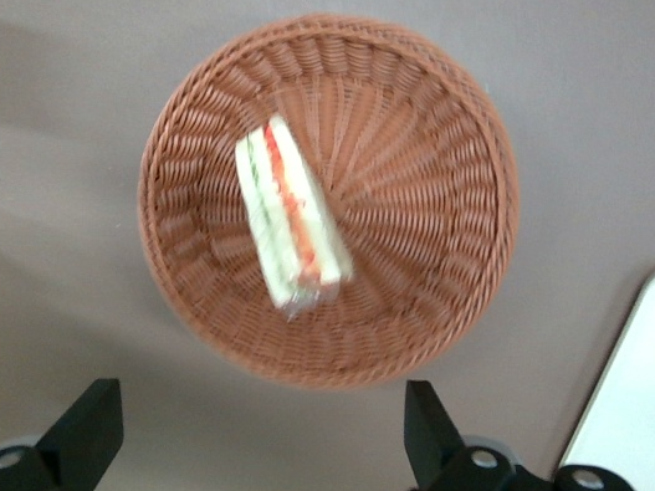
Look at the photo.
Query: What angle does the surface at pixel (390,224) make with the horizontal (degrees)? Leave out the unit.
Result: 1
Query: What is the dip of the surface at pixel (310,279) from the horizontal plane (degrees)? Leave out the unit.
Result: 23
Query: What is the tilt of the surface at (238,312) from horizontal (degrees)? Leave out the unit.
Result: 55
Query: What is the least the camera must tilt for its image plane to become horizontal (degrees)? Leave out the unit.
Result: 15
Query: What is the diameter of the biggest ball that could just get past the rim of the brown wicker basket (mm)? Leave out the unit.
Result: 273
